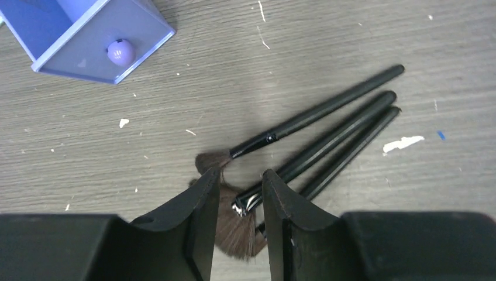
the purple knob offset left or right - left 8.4 centimeters
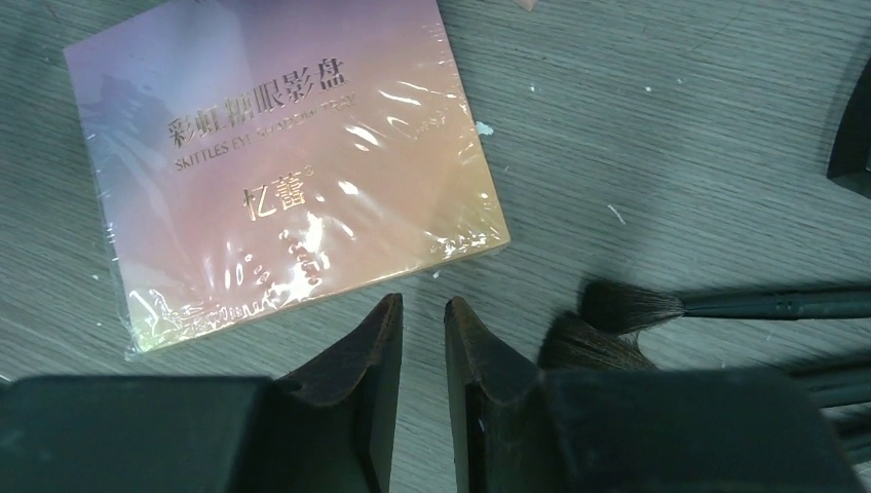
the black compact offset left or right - right 15.0 centimeters
